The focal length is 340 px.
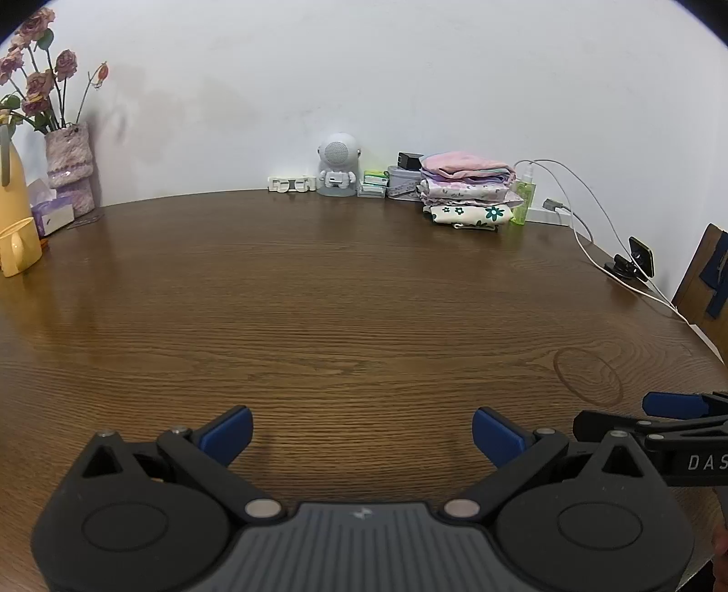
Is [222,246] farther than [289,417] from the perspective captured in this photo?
Yes

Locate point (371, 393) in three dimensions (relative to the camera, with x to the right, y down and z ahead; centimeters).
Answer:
(0.4, 4.5, 23.9)

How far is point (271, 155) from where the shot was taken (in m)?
0.656

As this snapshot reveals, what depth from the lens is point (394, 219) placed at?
55.1 cm

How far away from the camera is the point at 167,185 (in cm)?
66.2

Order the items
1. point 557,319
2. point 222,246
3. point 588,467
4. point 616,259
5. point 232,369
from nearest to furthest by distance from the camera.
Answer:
point 588,467, point 232,369, point 557,319, point 222,246, point 616,259

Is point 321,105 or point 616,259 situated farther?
point 321,105

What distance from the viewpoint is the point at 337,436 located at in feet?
0.681

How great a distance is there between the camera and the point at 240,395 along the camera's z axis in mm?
227

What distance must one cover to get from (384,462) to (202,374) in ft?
0.492

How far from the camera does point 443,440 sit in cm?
20.9

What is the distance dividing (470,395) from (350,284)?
0.178 metres

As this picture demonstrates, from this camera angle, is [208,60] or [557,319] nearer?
[557,319]

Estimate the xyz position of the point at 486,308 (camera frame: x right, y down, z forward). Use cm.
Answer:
(12.8, -2.2, 34.4)

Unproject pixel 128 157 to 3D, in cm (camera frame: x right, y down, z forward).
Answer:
(-58.0, -42.1, 60.3)

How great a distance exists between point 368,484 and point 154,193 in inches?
32.55

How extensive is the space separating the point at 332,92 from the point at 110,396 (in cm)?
67.9

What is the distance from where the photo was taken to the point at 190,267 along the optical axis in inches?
14.74

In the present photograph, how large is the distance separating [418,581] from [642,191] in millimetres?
1123

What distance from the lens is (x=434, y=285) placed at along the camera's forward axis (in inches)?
14.72

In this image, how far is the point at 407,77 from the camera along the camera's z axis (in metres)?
0.570

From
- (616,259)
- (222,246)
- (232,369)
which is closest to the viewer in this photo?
(232,369)

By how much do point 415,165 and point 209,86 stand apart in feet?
1.611
